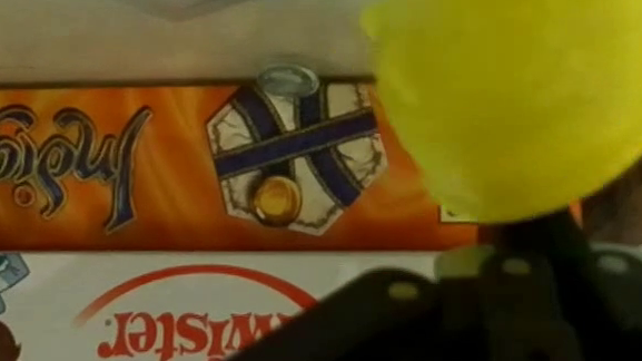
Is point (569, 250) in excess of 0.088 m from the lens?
Yes.
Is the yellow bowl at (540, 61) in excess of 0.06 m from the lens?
Yes.
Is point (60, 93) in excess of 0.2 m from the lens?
Yes.
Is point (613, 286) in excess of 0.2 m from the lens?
No.
